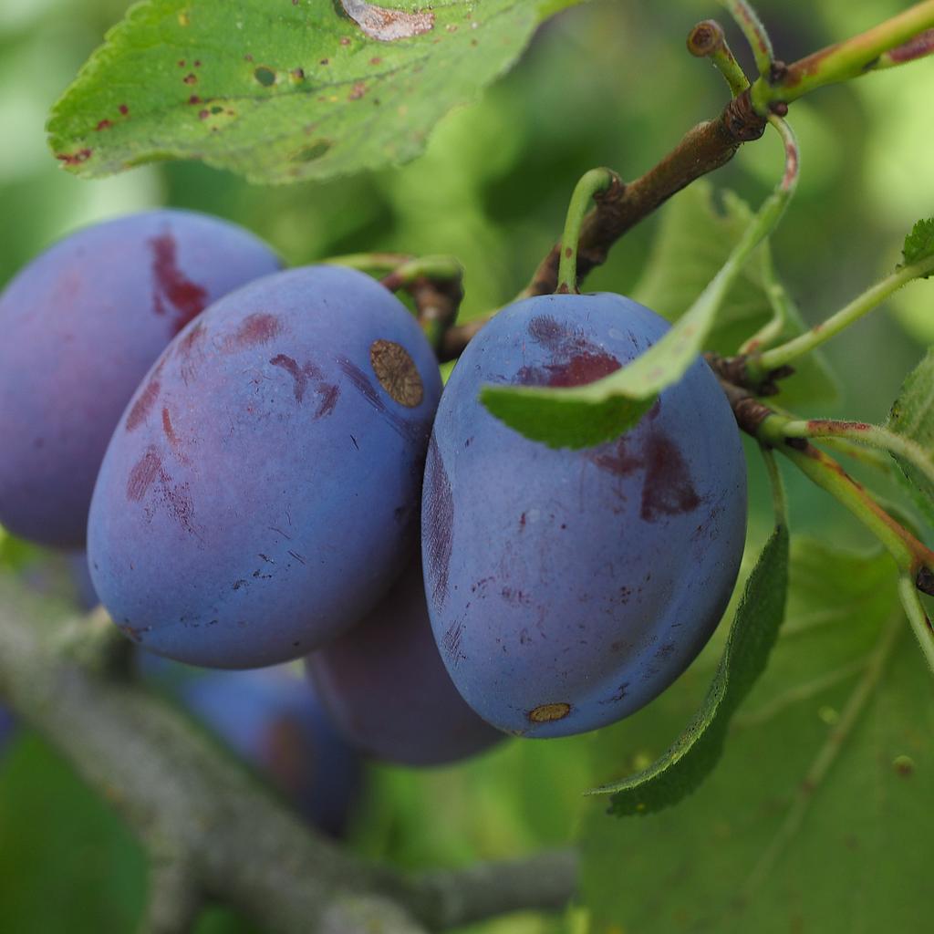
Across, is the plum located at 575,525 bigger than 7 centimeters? Nope.
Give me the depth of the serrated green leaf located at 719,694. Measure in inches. 6.6 inches.
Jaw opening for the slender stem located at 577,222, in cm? 0.2 centimeters.
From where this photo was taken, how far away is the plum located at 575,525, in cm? 16.2 centimeters.
